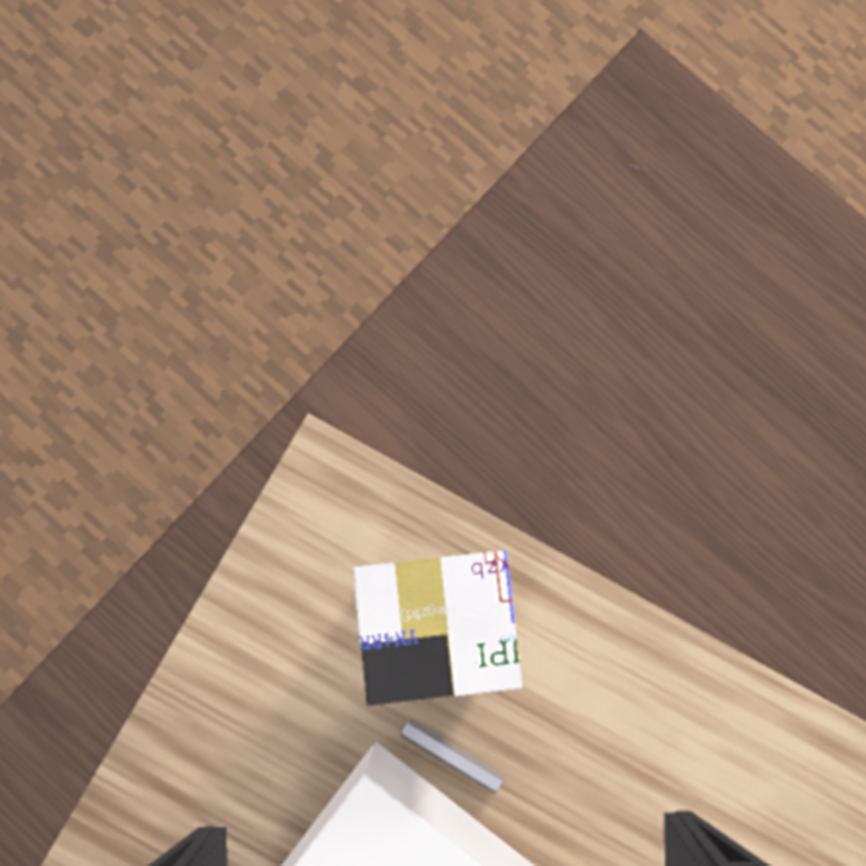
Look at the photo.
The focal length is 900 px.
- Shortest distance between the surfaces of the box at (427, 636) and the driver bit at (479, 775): 1.8 centimetres
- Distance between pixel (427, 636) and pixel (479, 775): 11.5 centimetres
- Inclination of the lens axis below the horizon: 80°
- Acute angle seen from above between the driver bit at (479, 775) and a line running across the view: 31°
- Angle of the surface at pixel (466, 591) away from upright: 90°
